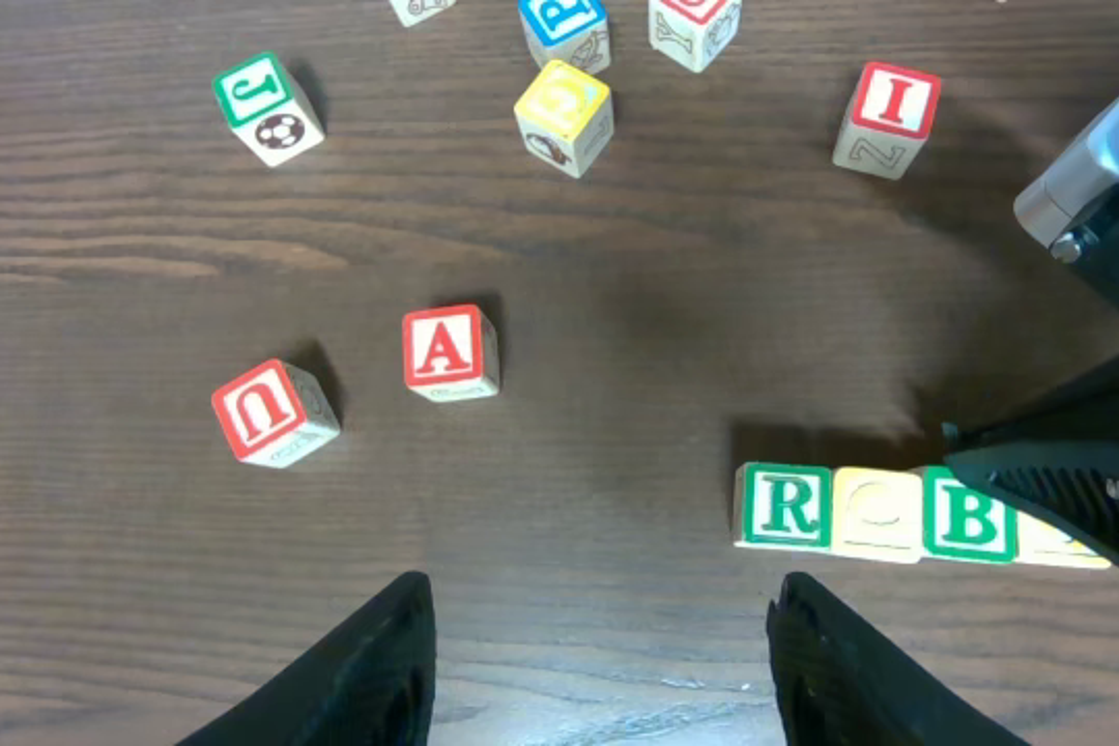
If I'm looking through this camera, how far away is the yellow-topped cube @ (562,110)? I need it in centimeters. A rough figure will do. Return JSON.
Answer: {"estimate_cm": 27}
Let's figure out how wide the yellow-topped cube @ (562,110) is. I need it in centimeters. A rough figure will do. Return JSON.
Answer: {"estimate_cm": 4}
